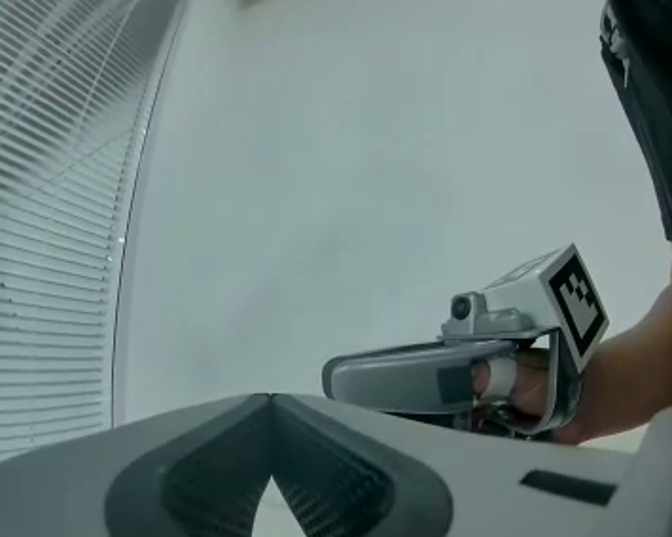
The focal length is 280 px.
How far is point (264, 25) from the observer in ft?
3.054

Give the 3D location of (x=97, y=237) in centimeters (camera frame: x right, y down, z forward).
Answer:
(-48.3, -6.1, 45.5)

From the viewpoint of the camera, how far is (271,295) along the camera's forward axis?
0.708 meters

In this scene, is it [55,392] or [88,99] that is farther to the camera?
[88,99]

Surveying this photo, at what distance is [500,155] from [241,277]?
0.748 metres

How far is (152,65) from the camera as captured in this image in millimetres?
579

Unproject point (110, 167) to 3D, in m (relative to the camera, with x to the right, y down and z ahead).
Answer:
(-0.488, -0.225, 0.483)

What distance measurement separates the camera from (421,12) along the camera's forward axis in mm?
812

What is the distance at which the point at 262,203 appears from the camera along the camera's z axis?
76.2 centimetres

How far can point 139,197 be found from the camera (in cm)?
53.2

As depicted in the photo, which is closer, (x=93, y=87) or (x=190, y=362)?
(x=93, y=87)

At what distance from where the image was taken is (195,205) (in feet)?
2.337

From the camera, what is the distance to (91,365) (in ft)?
1.383

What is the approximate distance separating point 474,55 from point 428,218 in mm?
583

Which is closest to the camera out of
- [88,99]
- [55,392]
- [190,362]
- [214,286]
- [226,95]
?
[55,392]

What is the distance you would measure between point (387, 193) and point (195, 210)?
51.5 centimetres

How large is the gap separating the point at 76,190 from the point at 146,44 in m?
0.501

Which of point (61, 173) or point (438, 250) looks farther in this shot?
point (438, 250)

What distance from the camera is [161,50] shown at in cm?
59.9

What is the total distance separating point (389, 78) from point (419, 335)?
733 mm

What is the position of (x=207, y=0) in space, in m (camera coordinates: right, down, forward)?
(-0.443, -1.032, 0.756)

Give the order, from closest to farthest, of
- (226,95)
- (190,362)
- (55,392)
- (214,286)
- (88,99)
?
(55,392)
(88,99)
(190,362)
(214,286)
(226,95)

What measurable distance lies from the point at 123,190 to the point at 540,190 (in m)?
0.993
